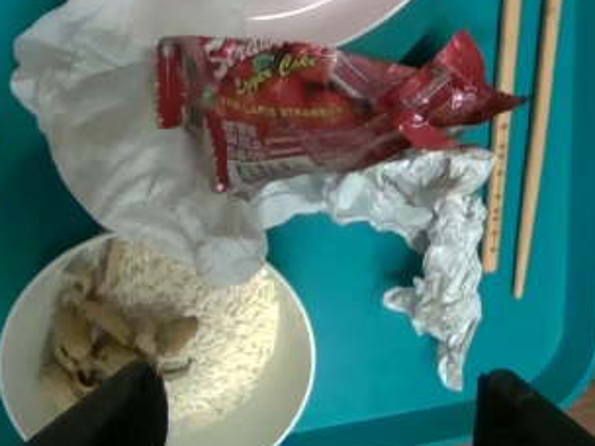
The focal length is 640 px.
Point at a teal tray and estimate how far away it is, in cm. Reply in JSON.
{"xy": [384, 411], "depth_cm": 32.3}
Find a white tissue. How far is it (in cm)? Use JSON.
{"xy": [132, 167], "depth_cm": 21.5}
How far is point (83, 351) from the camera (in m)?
0.257
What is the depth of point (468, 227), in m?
0.271
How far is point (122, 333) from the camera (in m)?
0.259
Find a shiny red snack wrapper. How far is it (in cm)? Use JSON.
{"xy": [296, 108], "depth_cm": 23.4}
